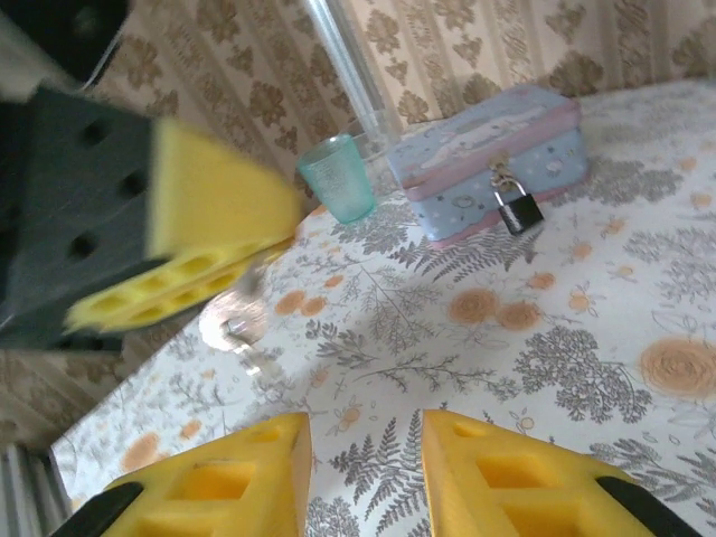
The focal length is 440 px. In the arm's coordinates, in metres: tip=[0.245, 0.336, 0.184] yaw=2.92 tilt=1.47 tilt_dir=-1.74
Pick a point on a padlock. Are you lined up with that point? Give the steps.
Padlock: at (520, 215)
Spot straight below the gripper: below the picture
Offset right in the picture ≈ 0.093 m
Offset up in the picture ≈ 0.301 m
Picture right, in the arm's axes = (cos(yaw), sin(yaw)) = (cos(2.92), sin(2.92)) = (-0.976, 0.220)
Picture up, in the arm's axes = (-sin(yaw), cos(yaw)) = (-0.220, -0.976)
Move = offset right × picture right + offset up × picture up = 0.093 × (-0.976, 0.220) + 0.301 × (-0.220, -0.976) = (-0.157, -0.273) m
New position = tip + move = (0.245, 0.336) + (-0.157, -0.273) = (0.088, 0.063) m
Length of the move = √((-0.157)² + (-0.273)²) = 0.315 m
Lined up (within 0.02 m)? 0.315 ≥ 0.02, so no
